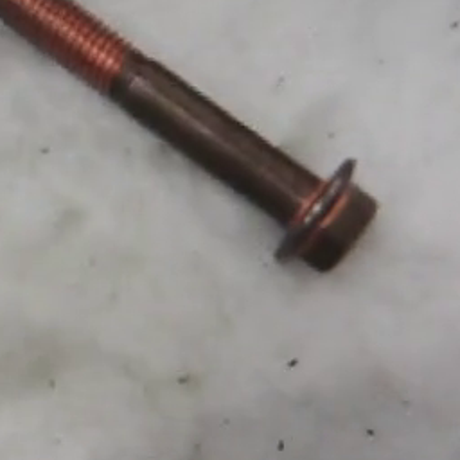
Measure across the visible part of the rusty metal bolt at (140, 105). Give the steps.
Actual span ≈ 7.2 cm
Opposite edges: (3, 24), (360, 236)
Apparent span = √((360 − 3)² + (236 − 24)²) = 415 px
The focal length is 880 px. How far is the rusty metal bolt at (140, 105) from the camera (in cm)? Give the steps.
Depth = focal length × actual span / apparent span = 880 × 7.2 / 415 = 15.3 cm
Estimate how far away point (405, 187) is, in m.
0.162
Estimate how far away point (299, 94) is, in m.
0.160
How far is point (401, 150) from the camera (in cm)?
16.1
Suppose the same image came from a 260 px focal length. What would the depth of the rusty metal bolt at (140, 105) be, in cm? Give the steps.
Depth = focal length × actual span / apparent span = 260 × 7.2 / 415 = 4.5 cm
